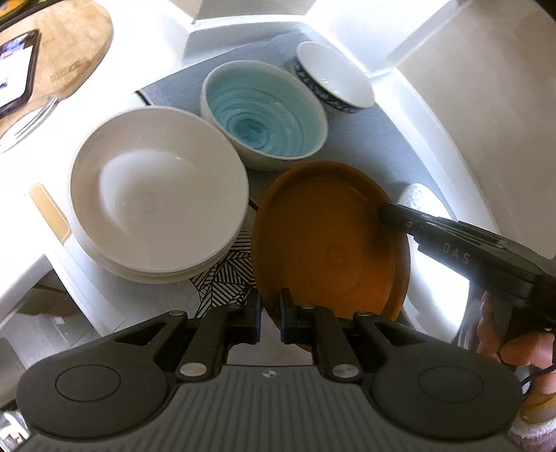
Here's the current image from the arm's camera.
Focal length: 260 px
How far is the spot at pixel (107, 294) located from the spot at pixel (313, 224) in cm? 17.1 cm
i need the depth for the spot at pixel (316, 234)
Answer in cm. 19.2 cm
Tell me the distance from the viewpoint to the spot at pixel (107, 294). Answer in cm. 17.3 cm
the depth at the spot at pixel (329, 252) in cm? 19.4 cm
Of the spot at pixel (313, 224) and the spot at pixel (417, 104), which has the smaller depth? the spot at pixel (313, 224)
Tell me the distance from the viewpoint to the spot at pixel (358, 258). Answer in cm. 20.3 cm
